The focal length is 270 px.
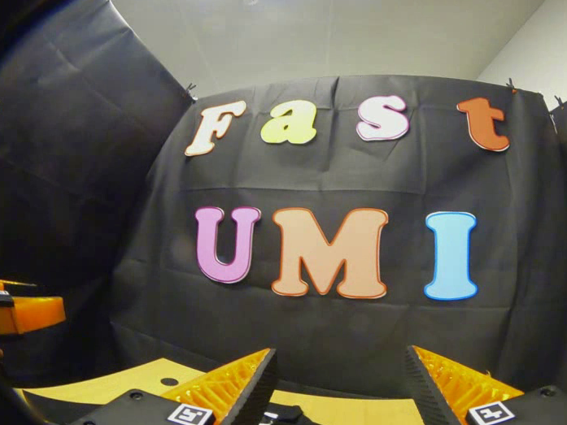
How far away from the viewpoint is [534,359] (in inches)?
16.34

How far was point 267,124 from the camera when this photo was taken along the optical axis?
1127 mm

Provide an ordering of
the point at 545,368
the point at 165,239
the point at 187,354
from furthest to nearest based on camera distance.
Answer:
the point at 165,239, the point at 187,354, the point at 545,368

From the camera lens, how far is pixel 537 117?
68.6 cm

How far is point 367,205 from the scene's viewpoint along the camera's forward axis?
0.820 metres

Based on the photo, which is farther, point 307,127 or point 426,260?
point 307,127

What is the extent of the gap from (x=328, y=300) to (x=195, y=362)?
619 millimetres

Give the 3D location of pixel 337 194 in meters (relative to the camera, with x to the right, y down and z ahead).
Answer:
(0.175, -0.070, 0.873)

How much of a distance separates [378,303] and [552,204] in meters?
0.737

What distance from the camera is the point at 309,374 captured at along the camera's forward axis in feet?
2.302

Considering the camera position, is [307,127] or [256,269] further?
[307,127]

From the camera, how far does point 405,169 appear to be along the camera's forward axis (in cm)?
81.8

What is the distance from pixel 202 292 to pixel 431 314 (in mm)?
798

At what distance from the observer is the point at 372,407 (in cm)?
49.7

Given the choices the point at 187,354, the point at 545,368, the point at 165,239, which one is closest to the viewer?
the point at 545,368

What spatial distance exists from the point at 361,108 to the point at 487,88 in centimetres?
61.5

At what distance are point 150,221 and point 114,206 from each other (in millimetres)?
208

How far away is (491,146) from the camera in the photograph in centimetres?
73.3

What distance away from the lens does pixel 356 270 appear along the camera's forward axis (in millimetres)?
762

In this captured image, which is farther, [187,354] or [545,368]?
[187,354]

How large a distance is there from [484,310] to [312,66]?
2.483m

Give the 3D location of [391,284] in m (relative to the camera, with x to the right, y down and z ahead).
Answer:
(0.312, 0.232, 0.709)

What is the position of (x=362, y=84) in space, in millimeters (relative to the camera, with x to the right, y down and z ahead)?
(310, -660, 1040)
